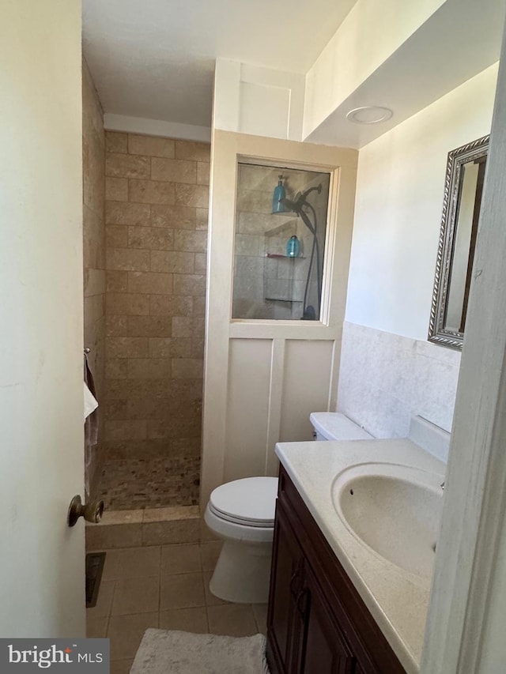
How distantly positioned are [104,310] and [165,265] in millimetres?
568

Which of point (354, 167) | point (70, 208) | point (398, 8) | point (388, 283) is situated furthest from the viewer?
point (354, 167)

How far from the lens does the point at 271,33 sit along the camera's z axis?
5.16 ft

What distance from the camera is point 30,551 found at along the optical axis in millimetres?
605

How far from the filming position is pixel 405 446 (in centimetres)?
138

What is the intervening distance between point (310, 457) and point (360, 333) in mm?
880

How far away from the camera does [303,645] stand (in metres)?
1.08

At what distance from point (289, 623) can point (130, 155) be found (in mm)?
2834

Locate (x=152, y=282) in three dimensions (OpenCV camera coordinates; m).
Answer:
(-0.77, -0.42, 2.82)

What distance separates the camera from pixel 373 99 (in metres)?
1.41

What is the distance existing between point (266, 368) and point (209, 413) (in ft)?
1.34

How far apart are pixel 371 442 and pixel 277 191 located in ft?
4.84

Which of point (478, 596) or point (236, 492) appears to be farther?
point (236, 492)

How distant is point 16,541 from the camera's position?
21.8 inches

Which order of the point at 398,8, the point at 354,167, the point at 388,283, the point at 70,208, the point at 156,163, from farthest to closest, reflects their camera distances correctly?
the point at 156,163 → the point at 354,167 → the point at 388,283 → the point at 398,8 → the point at 70,208

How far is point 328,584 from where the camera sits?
0.93 meters

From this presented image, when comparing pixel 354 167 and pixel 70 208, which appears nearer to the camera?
pixel 70 208

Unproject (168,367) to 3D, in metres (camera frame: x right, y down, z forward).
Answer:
(-0.67, 0.24, 2.94)

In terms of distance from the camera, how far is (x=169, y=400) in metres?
2.98

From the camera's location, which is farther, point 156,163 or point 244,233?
point 156,163

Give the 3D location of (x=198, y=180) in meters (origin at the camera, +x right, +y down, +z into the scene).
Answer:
(-0.41, -1.18, 2.79)

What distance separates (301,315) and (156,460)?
1.71 m

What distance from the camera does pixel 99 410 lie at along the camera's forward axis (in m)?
2.69
